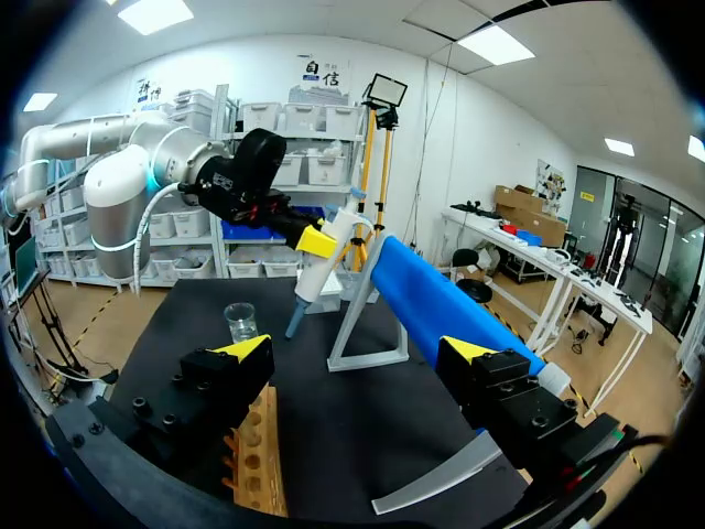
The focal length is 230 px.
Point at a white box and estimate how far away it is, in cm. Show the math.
Position in the image: (324, 168)
Edge pixels: (308, 170), (343, 170)
Size in pixels = 343 - 308 = 35 px
Real size ≈ 25.6 cm
Distance = focal length * real size / size in pixels = 230 * 25.6 / 35 = 168.2 cm
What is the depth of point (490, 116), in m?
2.37
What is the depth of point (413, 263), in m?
0.25
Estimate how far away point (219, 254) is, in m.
1.71
